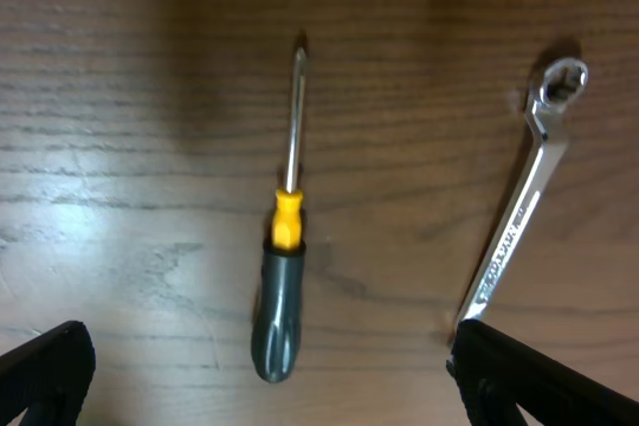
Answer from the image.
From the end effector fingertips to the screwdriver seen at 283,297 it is three inches.
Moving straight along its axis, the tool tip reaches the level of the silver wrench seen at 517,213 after three inches.
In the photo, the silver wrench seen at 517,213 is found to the right of the gripper.
